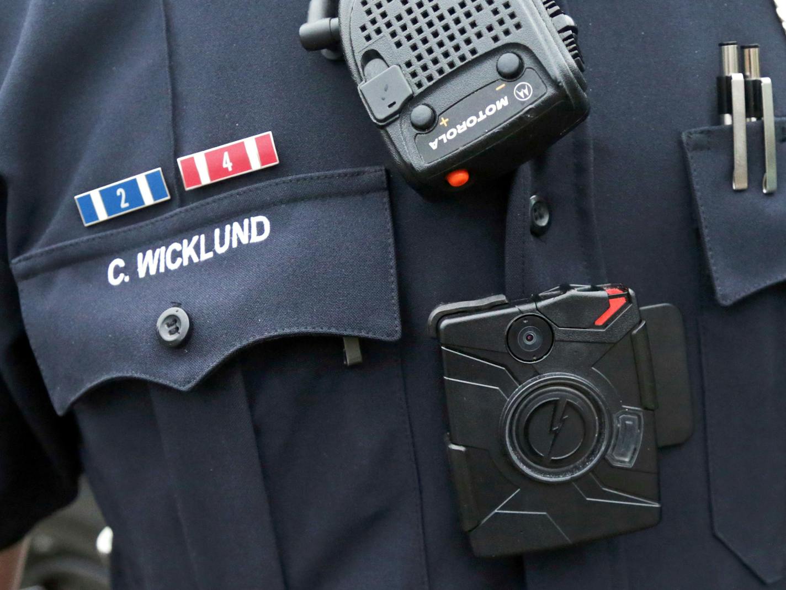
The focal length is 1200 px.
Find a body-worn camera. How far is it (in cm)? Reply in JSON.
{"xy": [561, 415], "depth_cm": 39.7}
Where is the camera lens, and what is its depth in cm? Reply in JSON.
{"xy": [530, 338], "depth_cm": 39.4}
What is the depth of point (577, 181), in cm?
41.8
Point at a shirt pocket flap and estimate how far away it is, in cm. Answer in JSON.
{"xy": [213, 281], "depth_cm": 41.2}
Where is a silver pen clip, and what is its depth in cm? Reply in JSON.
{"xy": [739, 134], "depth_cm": 43.5}
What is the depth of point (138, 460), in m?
0.434
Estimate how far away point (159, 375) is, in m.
0.415
